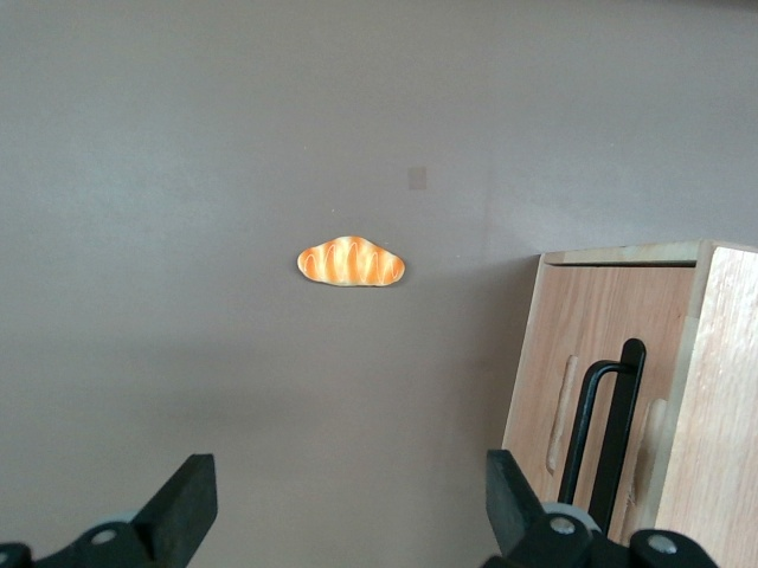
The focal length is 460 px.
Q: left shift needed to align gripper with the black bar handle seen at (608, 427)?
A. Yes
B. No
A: B
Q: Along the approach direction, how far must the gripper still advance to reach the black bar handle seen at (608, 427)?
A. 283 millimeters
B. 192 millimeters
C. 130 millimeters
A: B
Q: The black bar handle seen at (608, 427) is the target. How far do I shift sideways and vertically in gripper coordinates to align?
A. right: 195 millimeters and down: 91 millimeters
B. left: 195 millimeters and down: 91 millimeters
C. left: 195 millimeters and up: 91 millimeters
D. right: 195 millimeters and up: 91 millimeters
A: A
